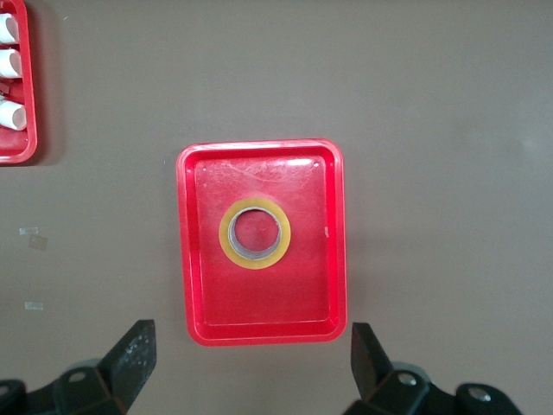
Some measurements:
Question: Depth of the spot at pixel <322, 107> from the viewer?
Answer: 554mm.

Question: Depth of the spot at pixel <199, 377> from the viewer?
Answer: 588mm.

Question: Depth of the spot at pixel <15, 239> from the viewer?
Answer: 570mm.

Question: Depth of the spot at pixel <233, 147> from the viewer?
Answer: 540mm.

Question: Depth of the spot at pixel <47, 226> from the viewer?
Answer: 569mm.

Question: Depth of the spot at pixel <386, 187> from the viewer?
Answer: 564mm.

